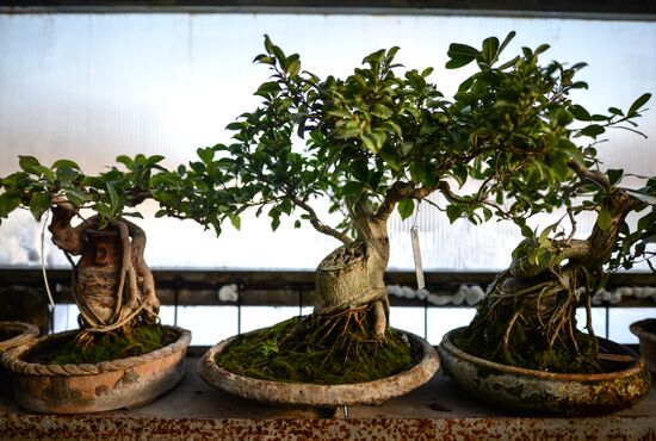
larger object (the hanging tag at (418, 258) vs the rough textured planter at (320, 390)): the rough textured planter
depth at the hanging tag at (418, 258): 0.95 m
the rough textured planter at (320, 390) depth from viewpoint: 0.78 m
